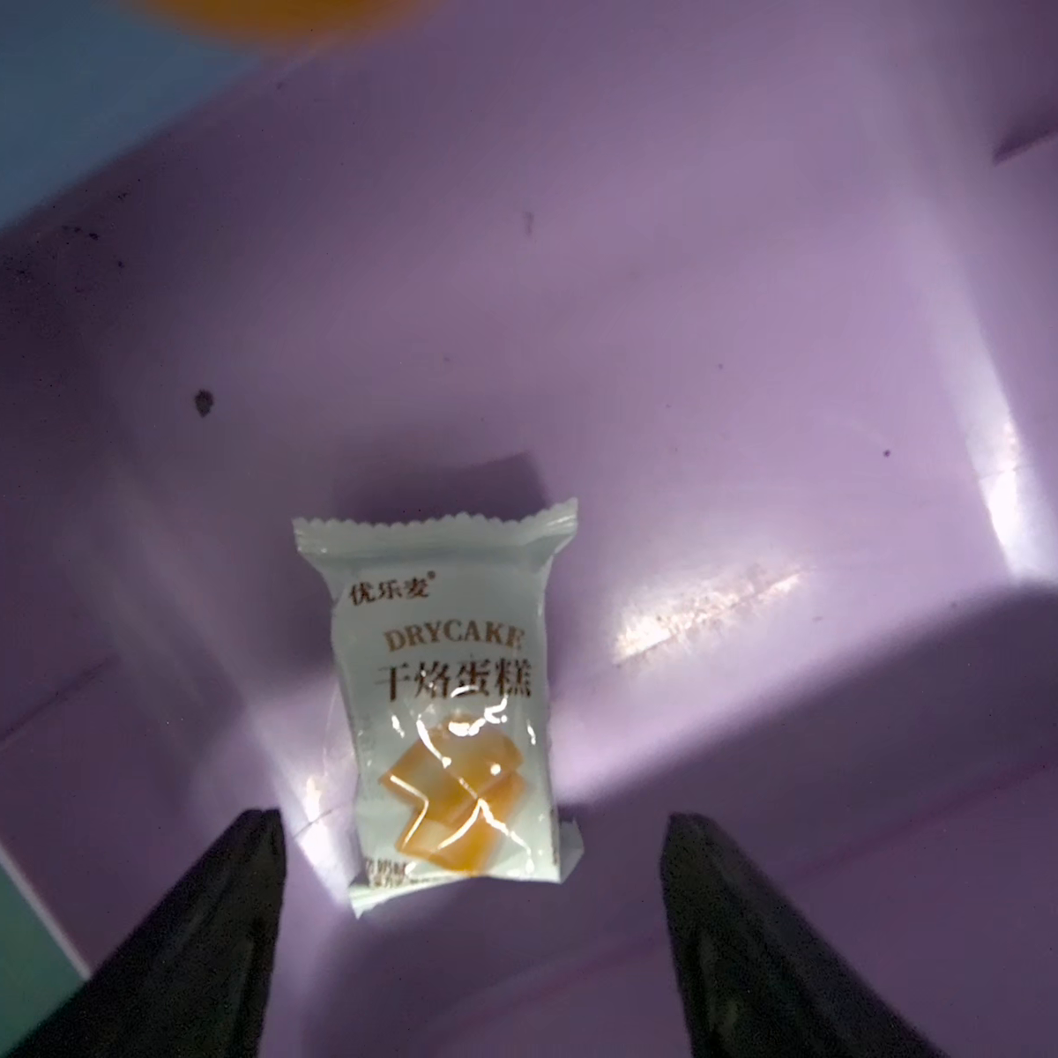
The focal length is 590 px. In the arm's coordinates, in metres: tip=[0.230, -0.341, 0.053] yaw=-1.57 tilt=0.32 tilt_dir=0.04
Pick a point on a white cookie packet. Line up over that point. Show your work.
White cookie packet: at (441, 651)
Spot straight below the gripper: (477, 773)
Offset right in the picture ≈ -0.007 m
Offset up in the picture ≈ 0.023 m
Picture right, in the arm's axes = (cos(yaw), sin(yaw)) = (cos(-1.57), sin(-1.57)) = (0.001, -1.000)
Picture up, in the arm's axes = (-sin(yaw), cos(yaw)) = (1.000, 0.001)
Move = offset right × picture right + offset up × picture up = -0.007 × (0.001, -1.000) + 0.023 × (1.000, 0.001) = (0.023, 0.007) m
Goal = tip + move = (0.230, -0.341) + (0.023, 0.007) = (0.253, -0.334) m
Length of the move = √(0.023² + 0.007²) = 0.024 m
Lined up before the move (within 0.02 m)? 0.024 ≥ 0.02, so no
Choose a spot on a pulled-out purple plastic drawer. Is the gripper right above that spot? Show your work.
Pulled-out purple plastic drawer: at (869, 288)
Spot straight below the gripper: (477, 773)
Offset right in the picture ≈ 0.075 m
Offset up in the picture ≈ 0.087 m
Picture right, in the arm's axes = (cos(yaw), sin(yaw)) = (cos(-1.57), sin(-1.57)) = (0.001, -1.000)
Picture up, in the arm's axes = (-sin(yaw), cos(yaw)) = (1.000, 0.001)
Move = offset right × picture right + offset up × picture up = 0.075 × (0.001, -1.000) + 0.087 × (1.000, 0.001) = (0.087, -0.075) m
Goal = tip + move = (0.230, -0.341) + (0.087, -0.075) = (0.317, -0.416) m
Length of the move = √(0.087² + (-0.075)²) = 0.115 m
Lined up (within 0.02 m)? 0.115 ≥ 0.02, so no
